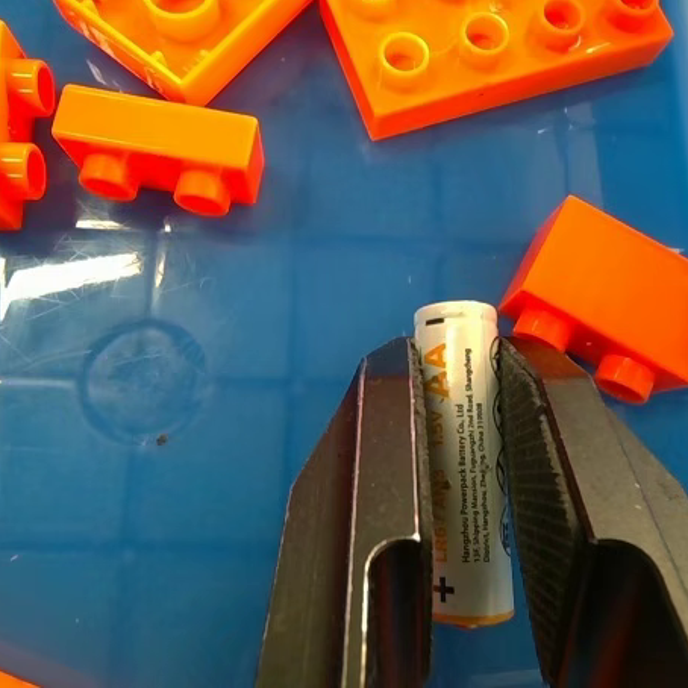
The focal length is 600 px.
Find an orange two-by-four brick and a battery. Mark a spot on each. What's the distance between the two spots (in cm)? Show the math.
Orange two-by-four brick: at (597, 290), depth ≈ 10.1 cm
Battery: at (456, 332), depth ≈ 9.3 cm
Gap in the image plane ≈ 2.6 cm
Depth gap = 10.1 - 9.3 = 0.8 cm
Distance = √(gap in the image plane² + depth gap²) = √(2.6² + 0.8²) = 2.7 cm
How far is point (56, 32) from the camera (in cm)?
11.8
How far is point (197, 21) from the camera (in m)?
0.11
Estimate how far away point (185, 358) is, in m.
0.11
